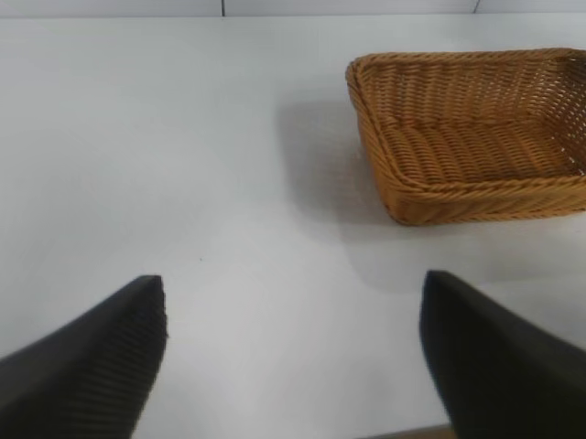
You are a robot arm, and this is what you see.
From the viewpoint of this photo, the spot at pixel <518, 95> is 54.3 cm away.
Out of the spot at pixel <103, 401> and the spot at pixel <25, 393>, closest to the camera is the spot at pixel <25, 393>.
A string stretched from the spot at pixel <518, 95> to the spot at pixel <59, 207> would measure 50.0 cm.
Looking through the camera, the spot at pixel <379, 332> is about 39.2 cm away.
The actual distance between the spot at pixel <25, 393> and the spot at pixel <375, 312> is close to 35.9 cm.
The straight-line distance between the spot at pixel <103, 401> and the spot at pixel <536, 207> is 43.1 cm.
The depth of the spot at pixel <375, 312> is 40.3 cm.
